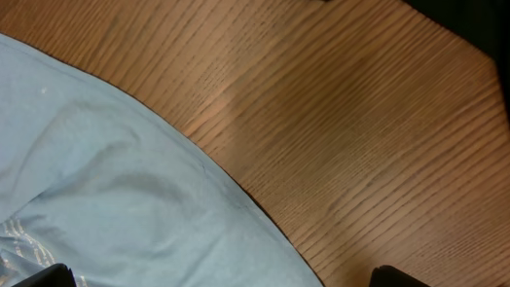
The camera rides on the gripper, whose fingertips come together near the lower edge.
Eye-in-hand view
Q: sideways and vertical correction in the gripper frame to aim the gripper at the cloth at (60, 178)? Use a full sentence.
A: To line the gripper up with the cloth at (60, 178) in its own frame, it should move 0.19 m to the left and 0.09 m down.
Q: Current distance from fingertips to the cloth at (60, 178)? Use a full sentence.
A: Right now, the cloth at (60, 178) is 0.33 m from the gripper tips.
